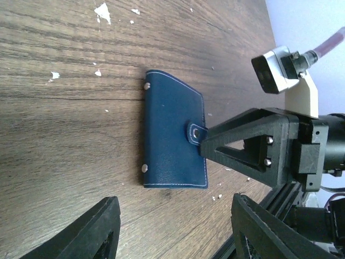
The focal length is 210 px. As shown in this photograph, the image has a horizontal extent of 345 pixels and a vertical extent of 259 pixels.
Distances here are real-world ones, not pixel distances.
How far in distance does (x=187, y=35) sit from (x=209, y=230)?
241 mm

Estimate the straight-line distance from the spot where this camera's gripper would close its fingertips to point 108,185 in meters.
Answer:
0.079

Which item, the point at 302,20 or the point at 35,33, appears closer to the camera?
the point at 35,33

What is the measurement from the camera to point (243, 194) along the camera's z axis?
1.024ft

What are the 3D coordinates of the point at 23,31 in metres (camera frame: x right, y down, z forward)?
(-0.095, -0.063, 0.132)

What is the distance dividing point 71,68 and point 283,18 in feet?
2.419

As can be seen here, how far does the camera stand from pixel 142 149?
0.186 meters

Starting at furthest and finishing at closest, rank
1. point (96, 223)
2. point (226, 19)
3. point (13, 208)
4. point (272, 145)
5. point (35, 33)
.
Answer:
1. point (226, 19)
2. point (272, 145)
3. point (35, 33)
4. point (13, 208)
5. point (96, 223)

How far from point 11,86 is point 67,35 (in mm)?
56

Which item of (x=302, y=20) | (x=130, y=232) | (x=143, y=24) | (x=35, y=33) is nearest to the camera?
(x=35, y=33)

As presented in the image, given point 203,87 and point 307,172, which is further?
point 203,87

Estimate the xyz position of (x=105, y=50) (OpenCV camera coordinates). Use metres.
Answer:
(-0.058, -0.068, 0.175)

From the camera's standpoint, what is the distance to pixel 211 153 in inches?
8.12

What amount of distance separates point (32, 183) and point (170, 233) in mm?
123

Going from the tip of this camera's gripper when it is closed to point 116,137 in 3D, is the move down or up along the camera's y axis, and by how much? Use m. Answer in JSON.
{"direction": "up", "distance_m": 0.030}

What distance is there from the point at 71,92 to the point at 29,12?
2.22 inches

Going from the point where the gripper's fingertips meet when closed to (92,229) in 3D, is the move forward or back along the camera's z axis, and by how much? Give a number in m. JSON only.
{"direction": "back", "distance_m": 0.029}

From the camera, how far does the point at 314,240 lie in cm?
38.7

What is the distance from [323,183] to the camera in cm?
64.6

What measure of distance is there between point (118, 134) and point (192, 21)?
0.688ft

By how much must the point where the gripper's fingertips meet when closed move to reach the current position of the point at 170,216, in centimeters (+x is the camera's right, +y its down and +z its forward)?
(-0.5, 4.4, 10.1)

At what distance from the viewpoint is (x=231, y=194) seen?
28.8 cm

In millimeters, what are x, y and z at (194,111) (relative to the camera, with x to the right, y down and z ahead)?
(20, -20, 220)

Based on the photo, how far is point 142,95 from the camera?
19.8 cm

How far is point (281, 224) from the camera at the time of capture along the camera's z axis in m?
0.064

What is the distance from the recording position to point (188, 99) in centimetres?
21.6

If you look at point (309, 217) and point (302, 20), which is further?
point (302, 20)
